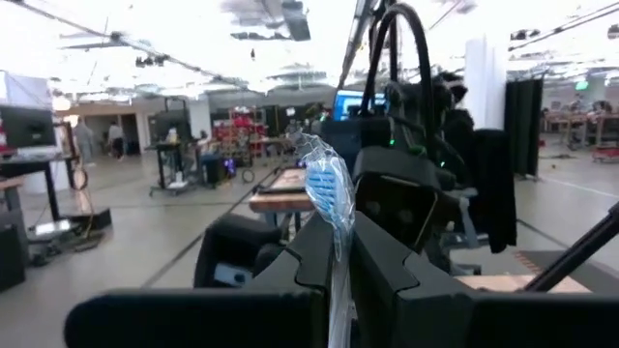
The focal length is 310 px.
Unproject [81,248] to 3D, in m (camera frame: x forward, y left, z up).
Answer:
(3.341, 2.476, -0.781)

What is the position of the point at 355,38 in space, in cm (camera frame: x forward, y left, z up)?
(466.2, -65.8, 206.8)

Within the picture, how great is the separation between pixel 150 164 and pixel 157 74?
65.33 inches

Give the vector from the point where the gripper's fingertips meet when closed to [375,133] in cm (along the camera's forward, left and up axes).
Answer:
(12.6, -3.8, 5.1)

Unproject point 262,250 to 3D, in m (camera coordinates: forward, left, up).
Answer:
(0.166, 0.026, -0.039)

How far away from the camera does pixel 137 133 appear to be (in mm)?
5846

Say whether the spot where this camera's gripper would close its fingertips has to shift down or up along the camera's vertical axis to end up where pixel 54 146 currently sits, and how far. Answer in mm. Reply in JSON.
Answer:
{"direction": "up", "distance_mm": 356}

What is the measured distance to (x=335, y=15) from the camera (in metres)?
4.634

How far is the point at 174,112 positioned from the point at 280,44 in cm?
224.9

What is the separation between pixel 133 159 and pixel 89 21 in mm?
2410

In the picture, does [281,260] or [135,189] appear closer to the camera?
[281,260]

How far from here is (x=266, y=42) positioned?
5.466 meters

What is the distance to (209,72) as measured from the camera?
561.7 cm

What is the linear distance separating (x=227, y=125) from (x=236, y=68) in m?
1.034

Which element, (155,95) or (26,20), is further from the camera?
(155,95)

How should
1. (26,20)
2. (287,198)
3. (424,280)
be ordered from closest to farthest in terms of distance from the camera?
1. (424,280)
2. (287,198)
3. (26,20)

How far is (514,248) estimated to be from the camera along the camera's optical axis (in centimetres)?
278.2

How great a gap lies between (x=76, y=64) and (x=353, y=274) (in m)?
6.703

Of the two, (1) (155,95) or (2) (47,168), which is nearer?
(2) (47,168)

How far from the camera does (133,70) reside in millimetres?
5461

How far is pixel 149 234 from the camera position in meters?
3.714

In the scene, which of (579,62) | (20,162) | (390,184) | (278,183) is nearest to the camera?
(390,184)

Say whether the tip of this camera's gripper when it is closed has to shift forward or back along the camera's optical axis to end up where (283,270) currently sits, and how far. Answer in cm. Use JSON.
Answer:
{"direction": "back", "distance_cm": 4.3}

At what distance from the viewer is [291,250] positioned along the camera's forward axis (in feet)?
0.249

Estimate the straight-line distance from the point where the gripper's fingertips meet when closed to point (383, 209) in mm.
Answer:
72

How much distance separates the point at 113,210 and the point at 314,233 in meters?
5.549

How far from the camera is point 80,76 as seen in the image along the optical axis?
205.94 inches
